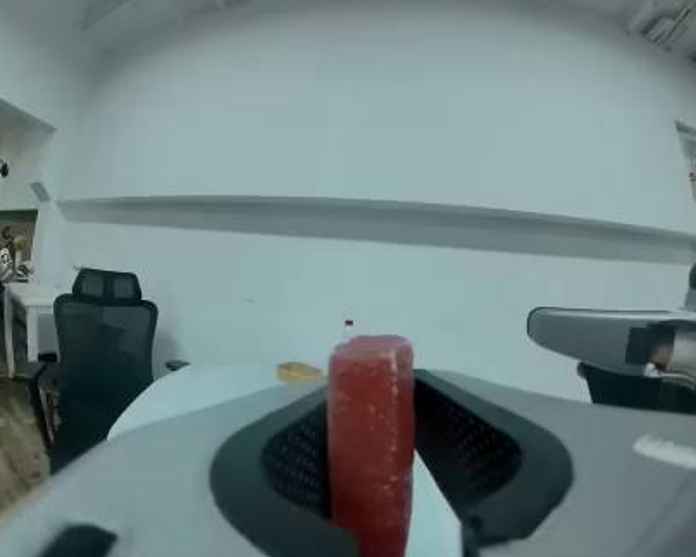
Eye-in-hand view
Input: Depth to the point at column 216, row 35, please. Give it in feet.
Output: approximately 4.5 ft
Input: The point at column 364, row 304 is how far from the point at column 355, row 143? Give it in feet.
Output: approximately 2.5 ft
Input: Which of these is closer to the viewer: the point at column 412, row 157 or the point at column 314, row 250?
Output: the point at column 412, row 157
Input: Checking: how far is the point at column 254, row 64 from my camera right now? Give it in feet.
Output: approximately 4.2 ft
